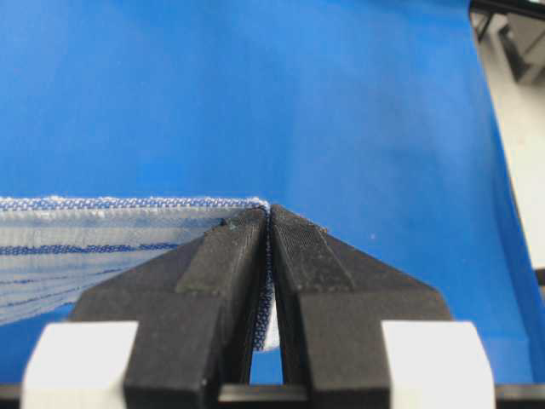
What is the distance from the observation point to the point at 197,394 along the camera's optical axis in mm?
71

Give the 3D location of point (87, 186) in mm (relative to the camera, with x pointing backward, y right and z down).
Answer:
(-314, -102, -9)

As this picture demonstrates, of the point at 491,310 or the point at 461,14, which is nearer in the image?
the point at 491,310

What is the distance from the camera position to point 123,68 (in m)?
0.361

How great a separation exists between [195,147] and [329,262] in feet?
0.811

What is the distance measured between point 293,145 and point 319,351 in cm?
29.3

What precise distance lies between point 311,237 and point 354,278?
2.9 centimetres

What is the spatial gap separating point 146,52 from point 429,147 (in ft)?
0.694

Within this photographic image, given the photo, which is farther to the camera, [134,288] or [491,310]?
[491,310]

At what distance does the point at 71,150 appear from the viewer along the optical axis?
323mm

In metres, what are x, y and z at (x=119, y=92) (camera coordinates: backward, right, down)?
(-0.351, -0.093, -0.071)

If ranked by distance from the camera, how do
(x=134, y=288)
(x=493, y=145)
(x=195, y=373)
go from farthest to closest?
(x=493, y=145) > (x=134, y=288) > (x=195, y=373)

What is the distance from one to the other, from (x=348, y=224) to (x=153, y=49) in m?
0.179

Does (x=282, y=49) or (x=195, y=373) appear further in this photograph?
(x=282, y=49)

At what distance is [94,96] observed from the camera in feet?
1.132

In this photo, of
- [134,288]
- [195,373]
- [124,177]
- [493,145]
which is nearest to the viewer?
[195,373]

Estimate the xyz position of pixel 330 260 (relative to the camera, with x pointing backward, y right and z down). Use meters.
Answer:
(-0.110, 0.014, 0.012)

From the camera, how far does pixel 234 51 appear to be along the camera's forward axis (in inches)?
15.46

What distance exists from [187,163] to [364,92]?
0.151 meters

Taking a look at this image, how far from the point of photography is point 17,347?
26.3 centimetres

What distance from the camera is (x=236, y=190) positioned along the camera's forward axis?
337 millimetres

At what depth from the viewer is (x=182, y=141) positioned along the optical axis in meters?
0.344

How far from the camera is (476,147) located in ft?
1.327
